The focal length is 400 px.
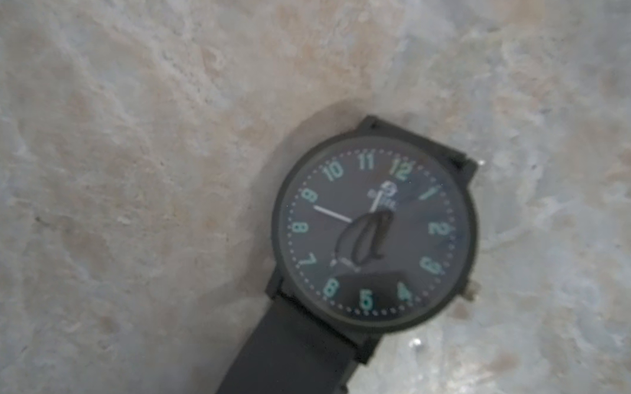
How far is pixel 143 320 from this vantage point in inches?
3.53

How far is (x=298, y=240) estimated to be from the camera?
84mm

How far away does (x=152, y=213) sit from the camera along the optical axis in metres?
0.089

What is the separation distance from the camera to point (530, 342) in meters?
0.116

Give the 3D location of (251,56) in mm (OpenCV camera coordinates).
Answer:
(-16, -31, 93)

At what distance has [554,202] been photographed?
0.114m

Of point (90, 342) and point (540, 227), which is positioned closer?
point (90, 342)

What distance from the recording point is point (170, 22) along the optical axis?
87 mm

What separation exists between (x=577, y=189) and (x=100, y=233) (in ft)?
0.389

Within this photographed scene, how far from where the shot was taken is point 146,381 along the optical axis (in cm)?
9.1

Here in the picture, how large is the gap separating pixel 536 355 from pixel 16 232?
0.133m

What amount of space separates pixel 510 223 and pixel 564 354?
0.036m

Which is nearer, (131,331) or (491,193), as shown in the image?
(131,331)

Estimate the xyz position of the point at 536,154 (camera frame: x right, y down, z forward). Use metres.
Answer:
(0.052, -0.010, 0.112)

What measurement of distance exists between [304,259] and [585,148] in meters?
0.079

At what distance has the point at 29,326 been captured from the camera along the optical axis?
0.083 metres

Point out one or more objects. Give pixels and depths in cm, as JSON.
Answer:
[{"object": "dial", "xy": [370, 232], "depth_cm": 8.4}]
